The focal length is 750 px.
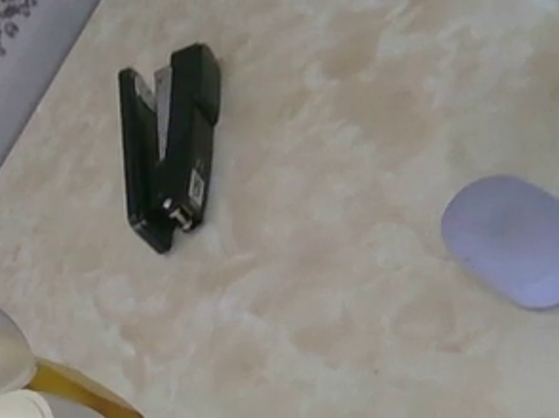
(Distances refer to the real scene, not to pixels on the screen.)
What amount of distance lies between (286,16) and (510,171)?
0.744 ft

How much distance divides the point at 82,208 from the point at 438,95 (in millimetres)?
273

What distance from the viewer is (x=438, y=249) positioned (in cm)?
33.5

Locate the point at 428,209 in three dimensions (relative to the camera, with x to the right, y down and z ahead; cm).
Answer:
(6.8, 0.1, 35.1)

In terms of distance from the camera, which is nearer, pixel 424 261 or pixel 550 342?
pixel 550 342

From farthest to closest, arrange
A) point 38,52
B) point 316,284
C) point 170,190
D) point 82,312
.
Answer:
point 38,52 > point 82,312 > point 170,190 > point 316,284

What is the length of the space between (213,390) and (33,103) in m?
0.465

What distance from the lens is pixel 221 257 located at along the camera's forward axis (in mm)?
418

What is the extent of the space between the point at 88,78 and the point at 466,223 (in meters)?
0.432

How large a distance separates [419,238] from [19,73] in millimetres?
512

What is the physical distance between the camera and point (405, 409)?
0.993 feet

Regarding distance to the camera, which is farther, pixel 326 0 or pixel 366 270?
pixel 326 0

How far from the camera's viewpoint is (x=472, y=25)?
1.304 ft

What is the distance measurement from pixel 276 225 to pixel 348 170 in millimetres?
49

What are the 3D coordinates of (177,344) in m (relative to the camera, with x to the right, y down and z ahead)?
(-0.055, 0.074, 0.401)

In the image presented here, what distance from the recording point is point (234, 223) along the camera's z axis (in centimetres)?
42.6

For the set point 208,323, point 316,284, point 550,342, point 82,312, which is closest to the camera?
point 550,342

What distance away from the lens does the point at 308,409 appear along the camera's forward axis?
0.330m

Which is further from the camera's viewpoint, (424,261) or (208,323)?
(208,323)

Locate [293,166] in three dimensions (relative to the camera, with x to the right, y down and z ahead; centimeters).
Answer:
(0.7, -2.4, 42.2)

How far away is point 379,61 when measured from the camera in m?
0.426

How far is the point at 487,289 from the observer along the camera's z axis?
0.310m

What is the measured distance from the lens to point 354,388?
32.1 cm
